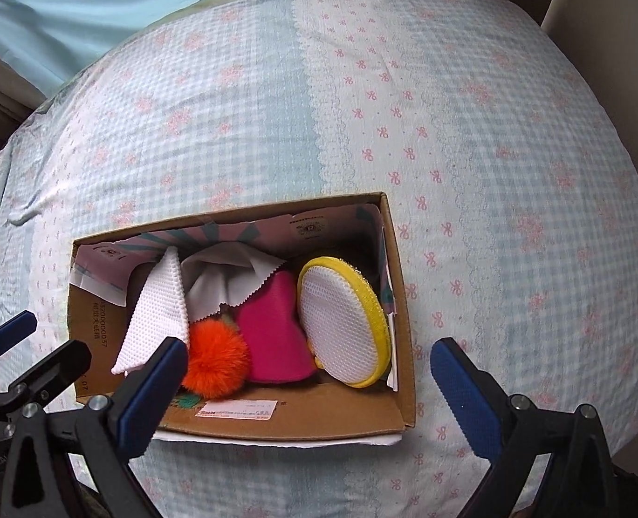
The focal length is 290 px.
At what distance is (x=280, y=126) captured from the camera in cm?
32.8

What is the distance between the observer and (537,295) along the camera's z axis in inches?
9.80

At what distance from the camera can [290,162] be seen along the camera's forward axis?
1.044 feet

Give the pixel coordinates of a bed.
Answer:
(470, 137)

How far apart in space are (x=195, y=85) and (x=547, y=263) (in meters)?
0.55

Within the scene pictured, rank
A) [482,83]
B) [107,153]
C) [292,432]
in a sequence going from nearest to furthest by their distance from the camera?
[292,432] < [482,83] < [107,153]

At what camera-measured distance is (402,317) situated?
0.18 metres

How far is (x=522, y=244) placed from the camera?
0.862 feet

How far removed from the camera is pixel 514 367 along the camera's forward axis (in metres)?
0.24

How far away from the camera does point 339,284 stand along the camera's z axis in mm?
198

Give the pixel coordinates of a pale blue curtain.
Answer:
(121, 2)

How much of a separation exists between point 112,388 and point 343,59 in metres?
0.52

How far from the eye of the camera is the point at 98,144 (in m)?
0.38

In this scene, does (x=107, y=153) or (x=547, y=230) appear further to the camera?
(x=107, y=153)

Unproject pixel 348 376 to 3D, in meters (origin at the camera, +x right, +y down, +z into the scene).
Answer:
(0.024, 0.095, 0.217)

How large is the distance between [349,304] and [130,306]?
0.921ft

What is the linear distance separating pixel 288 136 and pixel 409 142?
5.71 inches

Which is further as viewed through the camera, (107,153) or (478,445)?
(107,153)

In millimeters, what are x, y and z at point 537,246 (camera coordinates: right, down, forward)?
(252, -14, 258)
